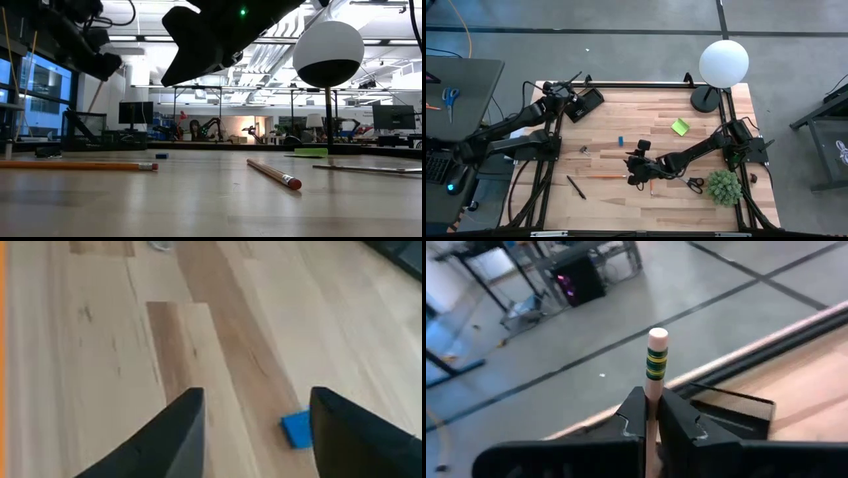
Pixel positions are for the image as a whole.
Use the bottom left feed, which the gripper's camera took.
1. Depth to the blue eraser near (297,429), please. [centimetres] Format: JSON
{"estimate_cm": 24.4}
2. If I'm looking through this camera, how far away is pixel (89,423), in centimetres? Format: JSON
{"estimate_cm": 21.0}
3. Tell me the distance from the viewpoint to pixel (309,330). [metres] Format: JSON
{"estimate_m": 0.304}
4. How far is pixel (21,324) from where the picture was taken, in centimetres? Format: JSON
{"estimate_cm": 22.6}
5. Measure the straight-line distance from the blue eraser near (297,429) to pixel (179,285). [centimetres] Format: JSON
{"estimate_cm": 12.4}
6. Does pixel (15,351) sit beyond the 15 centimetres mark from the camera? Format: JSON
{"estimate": true}
